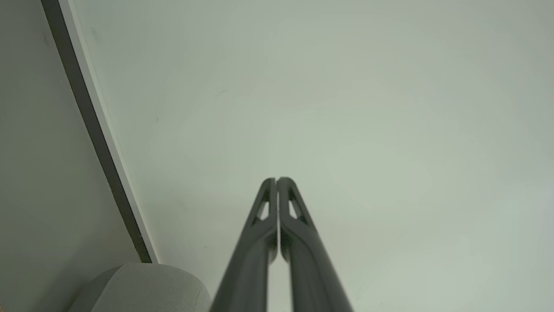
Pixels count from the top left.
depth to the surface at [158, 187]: 75.3 centimeters.
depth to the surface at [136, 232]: 84.0 centimeters.
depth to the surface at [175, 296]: 58.8 centimeters.
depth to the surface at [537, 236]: 81.3 centimeters.
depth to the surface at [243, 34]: 55.0 centimeters.
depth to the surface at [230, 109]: 63.2 centimeters.
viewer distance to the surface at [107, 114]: 63.9 centimeters.
